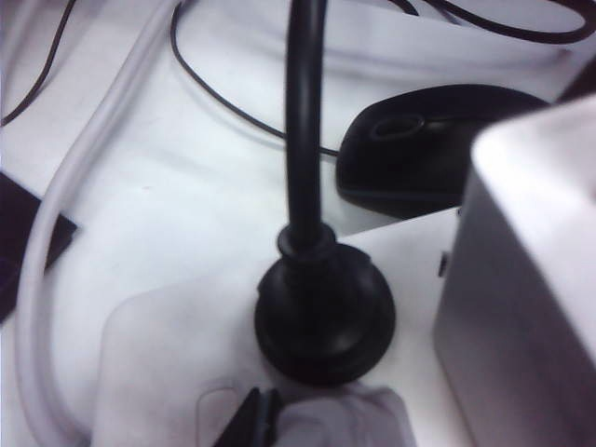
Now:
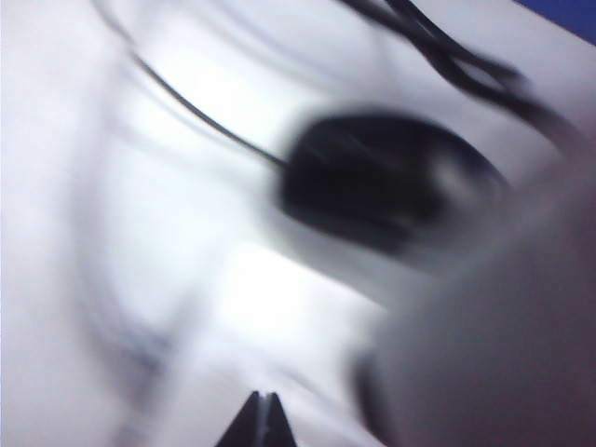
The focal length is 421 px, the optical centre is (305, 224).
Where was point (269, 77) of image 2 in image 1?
hidden
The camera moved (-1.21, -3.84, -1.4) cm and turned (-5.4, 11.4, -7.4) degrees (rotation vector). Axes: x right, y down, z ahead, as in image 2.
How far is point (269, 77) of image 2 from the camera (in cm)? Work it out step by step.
Match in image 1: hidden, so can't triangulate
Depth by eye ≈ 22.1 cm
